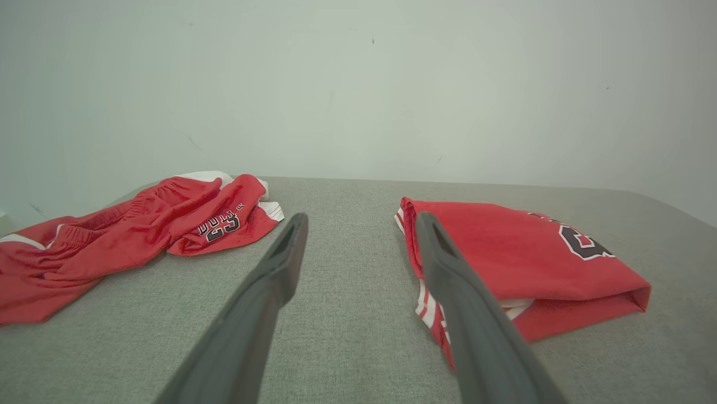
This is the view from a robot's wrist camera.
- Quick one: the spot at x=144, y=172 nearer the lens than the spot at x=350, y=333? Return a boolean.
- False
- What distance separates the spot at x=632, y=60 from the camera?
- Approx. 585 millimeters
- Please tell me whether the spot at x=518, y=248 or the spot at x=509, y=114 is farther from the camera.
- The spot at x=509, y=114
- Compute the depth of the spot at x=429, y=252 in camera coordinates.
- Approx. 91 millimeters
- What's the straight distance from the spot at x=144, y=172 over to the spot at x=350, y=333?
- Approx. 698 millimeters
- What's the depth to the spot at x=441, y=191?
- Approx. 470 millimeters
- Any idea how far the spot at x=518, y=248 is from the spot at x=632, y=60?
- Approx. 690 millimeters
